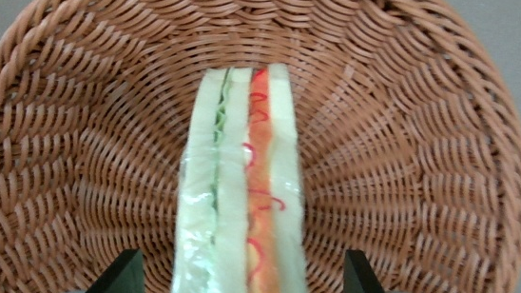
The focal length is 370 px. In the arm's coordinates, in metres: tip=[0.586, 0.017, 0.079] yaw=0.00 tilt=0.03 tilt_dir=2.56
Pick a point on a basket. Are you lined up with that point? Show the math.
Basket: pixel (423, 117)
Spot straight below the gripper: (246, 258)
Gap right in the picture ≈ 0.097 m
Gap up in the picture ≈ 0.057 m
Picture right, in the arm's axes = (cos(yaw), sin(yaw)) = (cos(0.00), sin(0.00)) = (1.000, 0.000)
Picture up, in the arm's axes = (-sin(yaw), cos(yaw)) = (0.000, 1.000)
Move = gap right * picture right + gap up * picture up = 0.097 * (1.000, 0.000) + 0.057 * (0.000, 1.000) = (0.097, 0.057) m
New position = tip + move = (0.586, 0.017) + (0.097, 0.057) = (0.683, 0.074) m
Distance to move = sqrt(0.097^2 + 0.057^2) = 0.113 m
Lined up (within 0.02 m)? 0.113 >= 0.02, so no
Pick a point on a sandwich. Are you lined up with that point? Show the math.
Sandwich: pixel (242, 221)
Spot straight below the gripper: (246, 258)
Gap right in the picture ≈ 0.001 m
Gap up in the picture ≈ 0.024 m
Picture right, in the arm's axes = (cos(yaw), sin(yaw)) = (cos(0.00), sin(0.00)) = (1.000, 0.000)
Picture up, in the arm's axes = (-sin(yaw), cos(yaw)) = (0.000, 1.000)
Move = gap right * picture right + gap up * picture up = 0.001 * (1.000, 0.000) + 0.024 * (0.000, 1.000) = (0.001, 0.024) m
New position = tip + move = (0.586, 0.017) + (0.001, 0.024) = (0.587, 0.041) m
Distance to move = sqrt(0.001^2 + 0.024^2) = 0.024 m
Lined up (within 0.02 m)? 0.024 >= 0.02, so no
